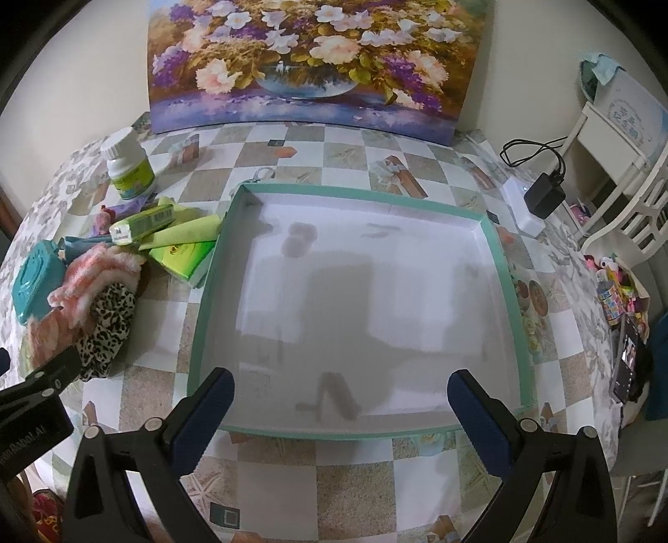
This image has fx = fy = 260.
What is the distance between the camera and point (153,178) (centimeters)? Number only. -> 25.8
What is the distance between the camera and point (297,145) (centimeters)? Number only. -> 33.5
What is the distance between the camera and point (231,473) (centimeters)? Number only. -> 15.1
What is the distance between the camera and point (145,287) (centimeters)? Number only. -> 21.2
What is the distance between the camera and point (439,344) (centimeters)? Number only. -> 22.2
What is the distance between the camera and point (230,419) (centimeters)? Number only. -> 17.2
